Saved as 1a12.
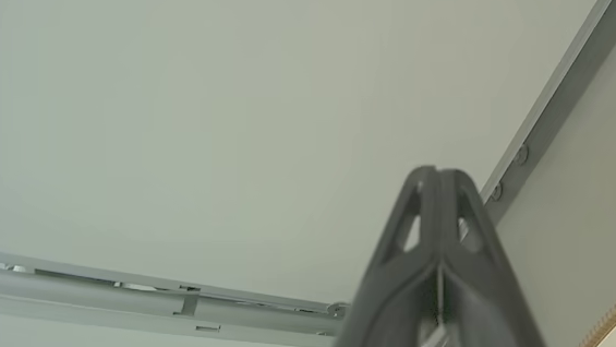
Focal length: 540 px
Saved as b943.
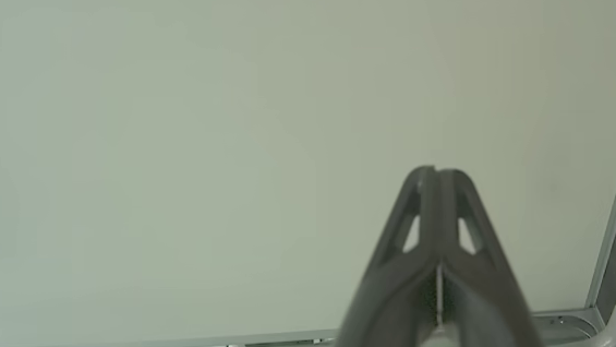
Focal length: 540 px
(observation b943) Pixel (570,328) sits 95.0 cm from the camera.
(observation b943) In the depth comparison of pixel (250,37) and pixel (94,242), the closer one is pixel (250,37).
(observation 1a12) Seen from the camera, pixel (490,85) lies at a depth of 74.7 cm.
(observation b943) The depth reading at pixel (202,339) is 101.1 cm.
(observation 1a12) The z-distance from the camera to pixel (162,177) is 86.1 cm.
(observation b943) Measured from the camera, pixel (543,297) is 95.2 cm away.
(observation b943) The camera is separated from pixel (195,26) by 68.8 cm.
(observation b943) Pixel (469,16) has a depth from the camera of 66.1 cm.
